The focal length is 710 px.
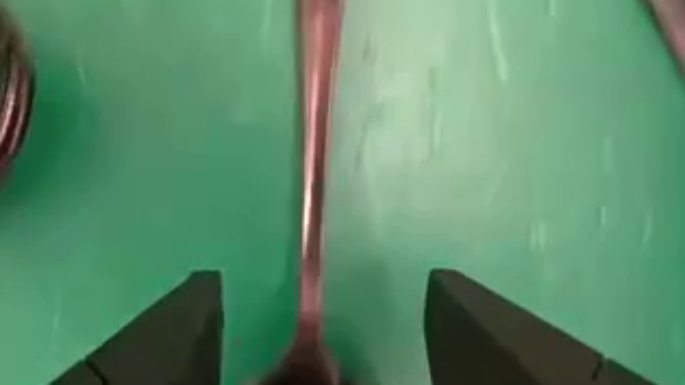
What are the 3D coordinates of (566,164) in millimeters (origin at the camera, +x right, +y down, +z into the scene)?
(43, -6, 146)

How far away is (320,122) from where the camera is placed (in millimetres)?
136

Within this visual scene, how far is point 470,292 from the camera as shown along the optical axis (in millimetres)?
100

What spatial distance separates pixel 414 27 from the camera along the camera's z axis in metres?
0.141

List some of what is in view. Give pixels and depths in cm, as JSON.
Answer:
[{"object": "dark spoon", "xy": [307, 181], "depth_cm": 13.6}]

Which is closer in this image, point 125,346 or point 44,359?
point 125,346

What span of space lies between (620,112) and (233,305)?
0.085m

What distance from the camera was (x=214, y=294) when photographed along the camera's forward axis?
0.093m

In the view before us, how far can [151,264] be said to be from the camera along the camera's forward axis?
0.137 metres

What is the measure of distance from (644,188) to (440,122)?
4.2 cm

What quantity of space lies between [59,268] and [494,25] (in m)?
0.098

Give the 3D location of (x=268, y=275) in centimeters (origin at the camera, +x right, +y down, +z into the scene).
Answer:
(-1.5, 1.6, 13.9)

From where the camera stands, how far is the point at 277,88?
0.452ft

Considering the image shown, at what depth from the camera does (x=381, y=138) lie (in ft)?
0.463

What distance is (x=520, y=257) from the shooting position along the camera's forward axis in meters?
0.145

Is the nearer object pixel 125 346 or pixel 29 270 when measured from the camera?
pixel 125 346

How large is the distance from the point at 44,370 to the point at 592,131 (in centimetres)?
11.9
